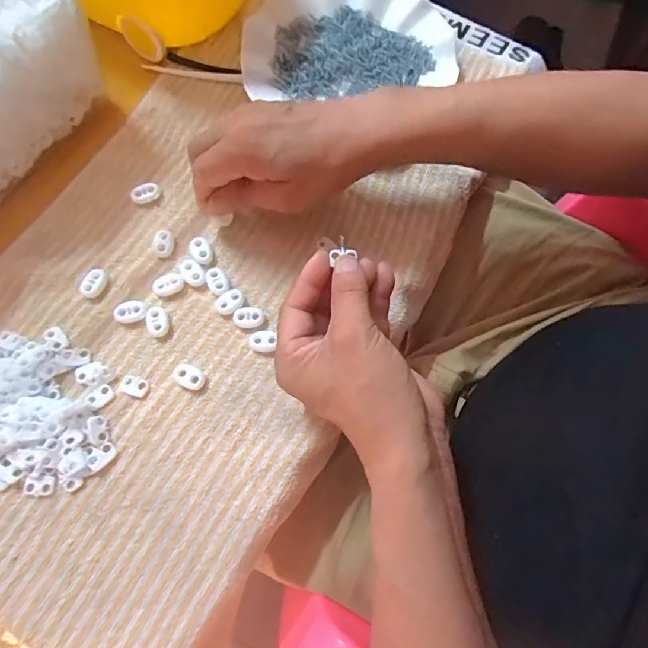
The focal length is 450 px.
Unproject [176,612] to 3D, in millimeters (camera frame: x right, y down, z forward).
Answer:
(-89, 175, 277)

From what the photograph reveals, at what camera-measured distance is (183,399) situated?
313 mm

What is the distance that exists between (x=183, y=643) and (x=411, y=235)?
0.32 m

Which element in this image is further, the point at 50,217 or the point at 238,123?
the point at 50,217

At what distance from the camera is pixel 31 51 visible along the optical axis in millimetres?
291

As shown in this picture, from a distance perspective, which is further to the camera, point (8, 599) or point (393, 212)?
point (393, 212)

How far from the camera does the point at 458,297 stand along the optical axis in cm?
42.6

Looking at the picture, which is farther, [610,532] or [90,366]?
[90,366]

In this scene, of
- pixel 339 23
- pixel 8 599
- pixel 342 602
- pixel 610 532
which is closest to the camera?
pixel 610 532

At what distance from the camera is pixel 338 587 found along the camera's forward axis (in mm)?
332

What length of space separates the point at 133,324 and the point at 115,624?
188 millimetres

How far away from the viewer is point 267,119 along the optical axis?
0.28 m

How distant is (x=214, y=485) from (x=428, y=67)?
1.259 ft

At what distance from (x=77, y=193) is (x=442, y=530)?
0.36m

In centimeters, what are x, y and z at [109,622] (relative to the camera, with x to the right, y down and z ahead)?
(-12.9, 18.0, 27.5)

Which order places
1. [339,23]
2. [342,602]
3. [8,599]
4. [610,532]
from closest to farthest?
[610,532]
[8,599]
[342,602]
[339,23]

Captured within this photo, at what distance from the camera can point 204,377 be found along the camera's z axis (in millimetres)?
317

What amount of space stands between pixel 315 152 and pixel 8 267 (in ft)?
0.82

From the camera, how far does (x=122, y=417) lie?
1.009ft

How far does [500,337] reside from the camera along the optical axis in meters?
0.39

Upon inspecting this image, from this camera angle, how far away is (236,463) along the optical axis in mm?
301

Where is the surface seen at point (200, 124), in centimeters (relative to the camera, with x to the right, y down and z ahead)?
(-10.5, -16.9, 37.8)

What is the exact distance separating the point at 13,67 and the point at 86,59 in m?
0.06
